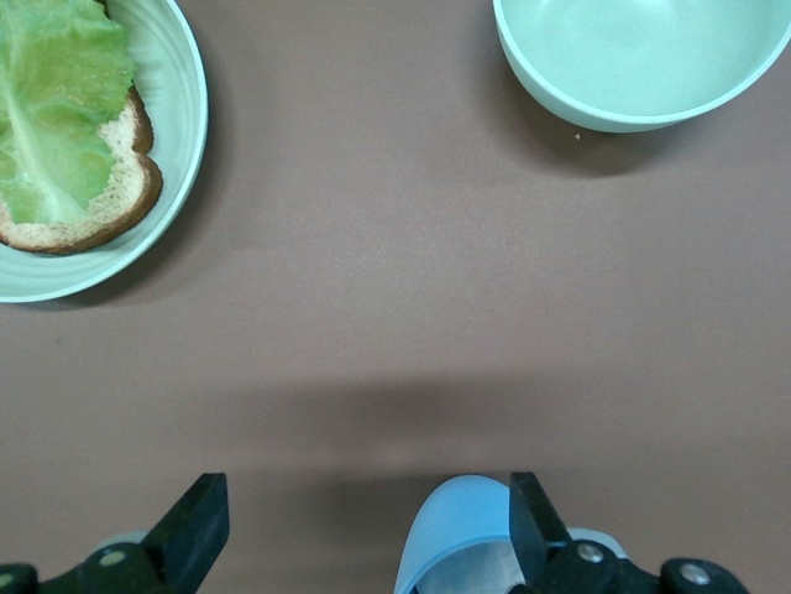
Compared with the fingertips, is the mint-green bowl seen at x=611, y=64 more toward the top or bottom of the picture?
top
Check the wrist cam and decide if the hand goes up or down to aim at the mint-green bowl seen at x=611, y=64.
up
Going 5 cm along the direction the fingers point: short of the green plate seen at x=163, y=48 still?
yes
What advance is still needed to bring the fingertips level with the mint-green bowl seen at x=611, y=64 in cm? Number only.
10.4
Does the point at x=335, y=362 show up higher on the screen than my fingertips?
yes
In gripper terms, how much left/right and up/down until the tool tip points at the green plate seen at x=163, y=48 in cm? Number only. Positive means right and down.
[-12.1, -19.4]
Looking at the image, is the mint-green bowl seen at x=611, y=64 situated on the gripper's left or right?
right
